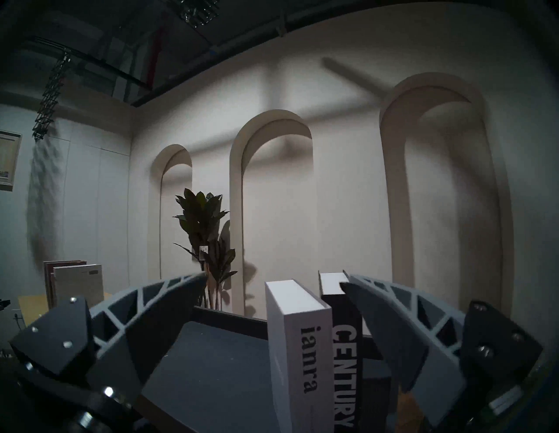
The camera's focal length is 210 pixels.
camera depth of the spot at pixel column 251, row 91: 1.91 m
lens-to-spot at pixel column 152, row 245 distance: 2.53 m
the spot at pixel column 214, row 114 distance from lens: 2.09 m
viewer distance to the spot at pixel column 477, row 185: 1.25 m
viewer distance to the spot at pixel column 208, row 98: 2.15 m
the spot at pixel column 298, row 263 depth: 1.80 m
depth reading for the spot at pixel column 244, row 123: 1.91 m
